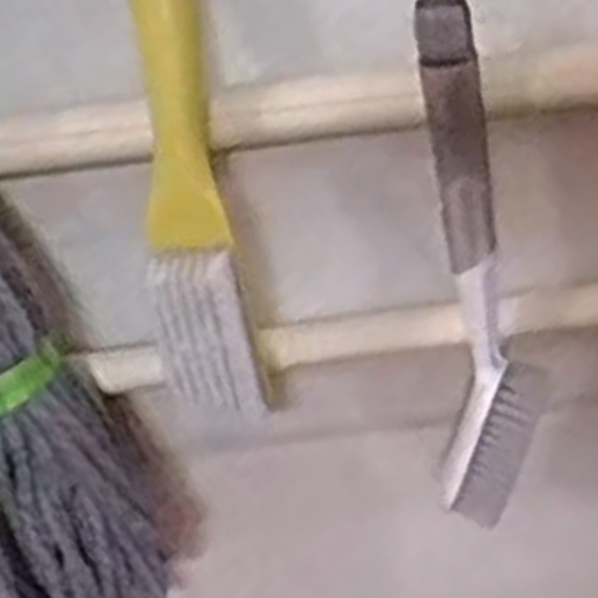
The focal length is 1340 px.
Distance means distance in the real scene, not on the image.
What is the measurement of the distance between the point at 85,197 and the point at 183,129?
0.103 metres

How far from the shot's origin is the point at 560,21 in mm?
552

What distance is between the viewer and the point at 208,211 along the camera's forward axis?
0.516 metres

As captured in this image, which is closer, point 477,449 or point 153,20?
point 153,20

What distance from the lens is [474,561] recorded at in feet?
2.407

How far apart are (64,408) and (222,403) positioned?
63 millimetres

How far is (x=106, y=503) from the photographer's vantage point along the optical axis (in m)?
0.577

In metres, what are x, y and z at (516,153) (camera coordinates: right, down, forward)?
(0.098, -0.065, 0.594)

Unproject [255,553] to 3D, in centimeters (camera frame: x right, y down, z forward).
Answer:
(-2.2, 13.5, 72.2)

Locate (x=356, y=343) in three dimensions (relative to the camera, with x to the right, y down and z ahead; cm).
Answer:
(2.6, 2.0, 60.2)

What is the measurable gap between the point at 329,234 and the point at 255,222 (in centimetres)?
3.4

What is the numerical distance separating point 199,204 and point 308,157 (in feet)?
0.303

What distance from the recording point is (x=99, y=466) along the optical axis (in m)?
0.567

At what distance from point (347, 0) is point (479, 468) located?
0.692ft

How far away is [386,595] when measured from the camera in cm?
74.6

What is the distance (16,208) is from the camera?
0.606 m

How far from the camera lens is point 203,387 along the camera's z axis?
0.547 m

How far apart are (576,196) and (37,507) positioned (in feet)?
0.894

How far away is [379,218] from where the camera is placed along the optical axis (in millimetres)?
607
